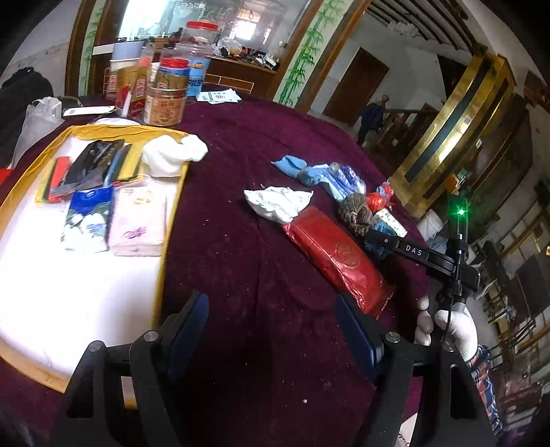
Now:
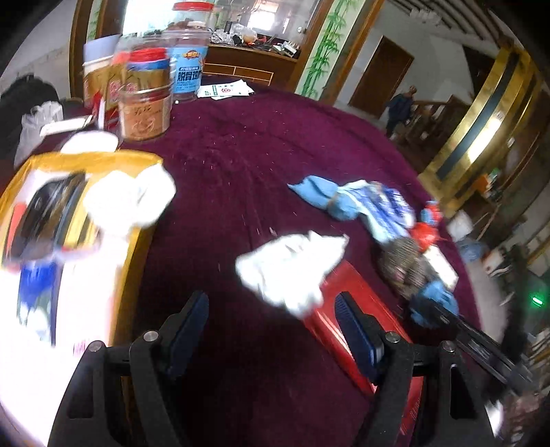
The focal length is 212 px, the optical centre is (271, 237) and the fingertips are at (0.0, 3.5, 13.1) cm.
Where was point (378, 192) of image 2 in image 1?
[337, 168]
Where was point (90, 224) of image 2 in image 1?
[142, 168]
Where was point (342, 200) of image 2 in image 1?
[309, 170]
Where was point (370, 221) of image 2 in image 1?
[330, 187]
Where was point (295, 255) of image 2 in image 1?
[279, 192]
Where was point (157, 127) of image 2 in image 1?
[175, 119]
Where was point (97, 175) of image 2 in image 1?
[138, 142]
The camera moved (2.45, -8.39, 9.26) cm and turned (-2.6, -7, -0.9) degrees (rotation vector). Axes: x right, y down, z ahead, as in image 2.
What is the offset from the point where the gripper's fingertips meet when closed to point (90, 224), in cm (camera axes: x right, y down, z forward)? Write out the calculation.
Match in image 1: (142, 168)
Lens distortion: too large to triangulate
Depth by eye ≈ 12.9 cm
Right of the camera ≈ -15.2 cm
Down from the camera ≈ -1.1 cm
Offset = (right, down, depth) - fingertips = (-15.2, -1.1, 12.9) - (0.0, 3.5, 13.1) = (-15.2, -4.6, -0.2) cm
Is that point where the fingertips would close? no
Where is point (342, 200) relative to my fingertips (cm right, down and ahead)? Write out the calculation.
Match in image 1: (309, 170)
Lens distortion: too large to triangulate
Depth by eye ≈ 23.3 cm
Right of the camera ≈ 8.1 cm
Down from the camera ≈ -4.2 cm
Offset = (right, down, depth) - fingertips = (8.1, -4.2, 23.3) - (0.0, 3.5, 13.1) = (8.1, -7.7, 10.2) cm
Is that point where the fingertips would close? no
